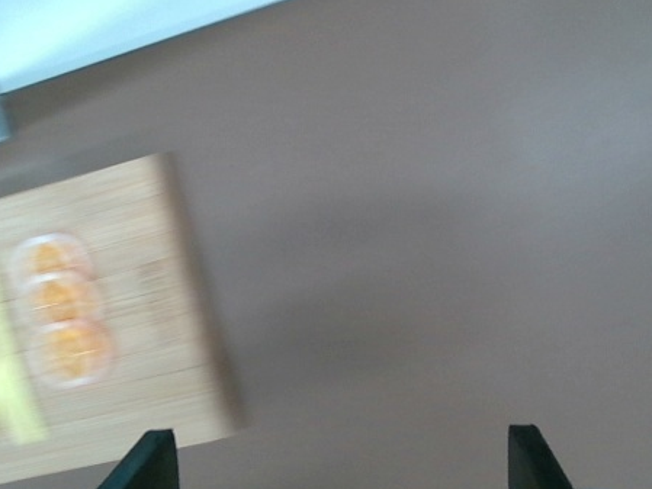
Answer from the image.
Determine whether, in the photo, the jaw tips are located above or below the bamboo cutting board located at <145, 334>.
Below.
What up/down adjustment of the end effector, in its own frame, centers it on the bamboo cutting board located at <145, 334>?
Down by 5.9 centimetres.
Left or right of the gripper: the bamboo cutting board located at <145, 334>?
Left.
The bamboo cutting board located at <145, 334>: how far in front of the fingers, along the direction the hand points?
29.3 centimetres.
